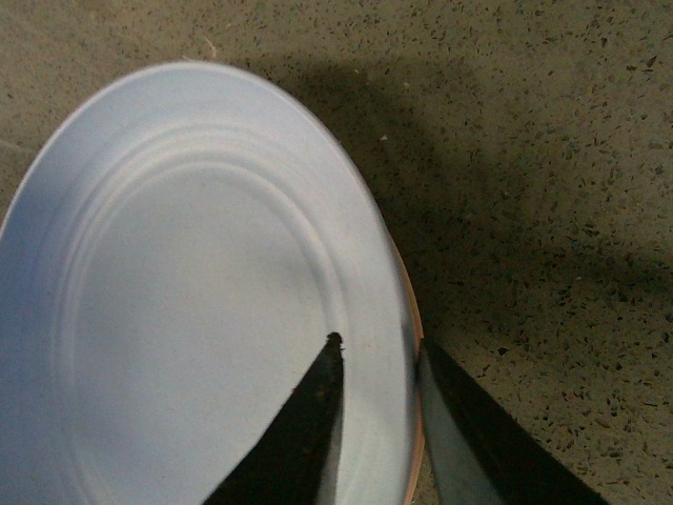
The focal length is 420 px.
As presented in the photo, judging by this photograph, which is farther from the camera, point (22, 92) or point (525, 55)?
point (22, 92)

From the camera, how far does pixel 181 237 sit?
0.175 metres

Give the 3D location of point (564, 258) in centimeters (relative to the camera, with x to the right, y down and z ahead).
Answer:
(7.7, 0.0, 14.0)

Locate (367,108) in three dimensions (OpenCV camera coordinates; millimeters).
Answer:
(13, -62, 176)

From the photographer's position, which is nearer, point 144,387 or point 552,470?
point 552,470

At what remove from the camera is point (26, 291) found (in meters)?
0.195

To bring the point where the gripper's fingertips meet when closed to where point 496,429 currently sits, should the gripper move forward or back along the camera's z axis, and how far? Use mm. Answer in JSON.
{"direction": "back", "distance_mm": 30}

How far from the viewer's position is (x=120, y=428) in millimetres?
179

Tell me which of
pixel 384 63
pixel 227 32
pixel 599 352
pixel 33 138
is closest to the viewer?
pixel 599 352

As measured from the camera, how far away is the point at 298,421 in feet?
0.234

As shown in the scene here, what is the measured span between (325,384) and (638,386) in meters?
0.108

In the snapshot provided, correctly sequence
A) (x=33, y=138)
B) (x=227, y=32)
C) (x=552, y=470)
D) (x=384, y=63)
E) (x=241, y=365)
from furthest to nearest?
1. (x=33, y=138)
2. (x=227, y=32)
3. (x=384, y=63)
4. (x=241, y=365)
5. (x=552, y=470)

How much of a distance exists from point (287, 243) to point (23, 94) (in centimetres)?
25.4

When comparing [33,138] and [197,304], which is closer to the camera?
[197,304]

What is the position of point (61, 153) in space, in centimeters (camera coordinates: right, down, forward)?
(-11.8, -4.5, 17.8)

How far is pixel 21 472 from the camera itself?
0.594 ft

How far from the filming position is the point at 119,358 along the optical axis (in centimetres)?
18.5

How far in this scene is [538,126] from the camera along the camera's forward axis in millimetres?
148

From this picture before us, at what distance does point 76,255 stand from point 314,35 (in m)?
0.152

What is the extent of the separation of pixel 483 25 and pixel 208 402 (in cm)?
17.9

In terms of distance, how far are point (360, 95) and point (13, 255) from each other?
6.81 inches

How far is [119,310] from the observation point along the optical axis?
0.616ft

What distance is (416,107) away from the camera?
0.550 feet

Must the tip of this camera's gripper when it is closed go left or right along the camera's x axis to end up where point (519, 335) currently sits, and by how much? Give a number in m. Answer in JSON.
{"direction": "right", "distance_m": 0.055}

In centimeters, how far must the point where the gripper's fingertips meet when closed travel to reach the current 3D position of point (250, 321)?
6.7

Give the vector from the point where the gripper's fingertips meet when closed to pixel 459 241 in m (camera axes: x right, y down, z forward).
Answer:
(0.037, -0.028, 0.055)

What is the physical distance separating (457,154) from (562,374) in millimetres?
86
